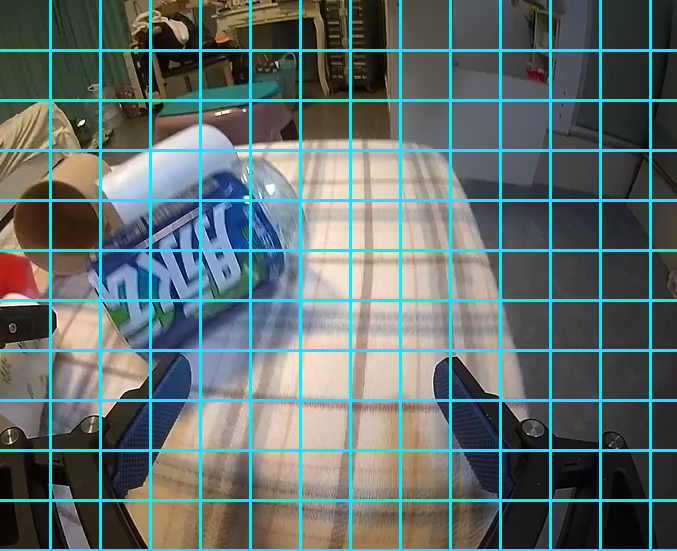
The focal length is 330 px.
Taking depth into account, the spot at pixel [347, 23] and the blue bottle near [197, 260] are 2160 mm apart.
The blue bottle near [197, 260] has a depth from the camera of 136 mm.
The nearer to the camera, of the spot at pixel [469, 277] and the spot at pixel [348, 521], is the spot at pixel [348, 521].
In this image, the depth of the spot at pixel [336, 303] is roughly 181 mm.
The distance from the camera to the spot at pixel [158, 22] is 1122 mm.
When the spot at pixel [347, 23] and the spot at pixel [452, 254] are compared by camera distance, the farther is the spot at pixel [347, 23].
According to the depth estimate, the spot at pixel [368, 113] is 1725 mm from the camera.
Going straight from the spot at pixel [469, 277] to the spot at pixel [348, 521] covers 147 mm.
